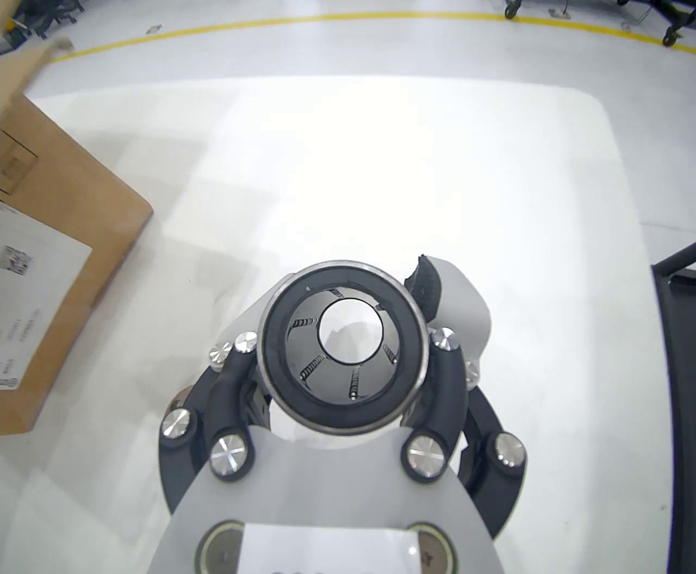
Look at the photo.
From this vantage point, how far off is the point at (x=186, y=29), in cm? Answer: 180.5 cm, roughly.
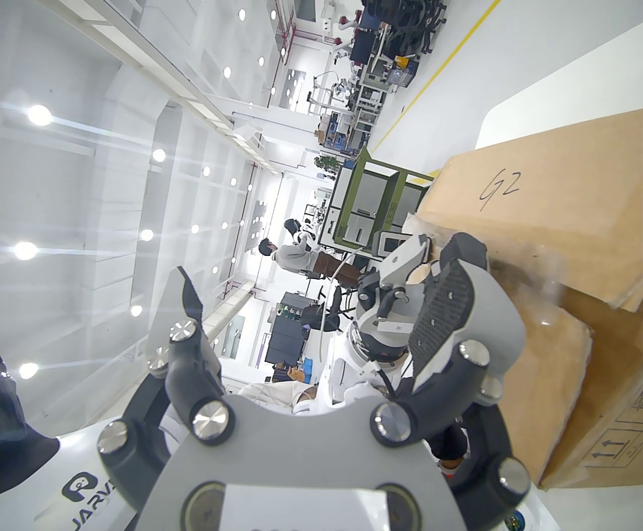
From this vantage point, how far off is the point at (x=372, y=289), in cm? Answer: 23.5 cm, roughly.
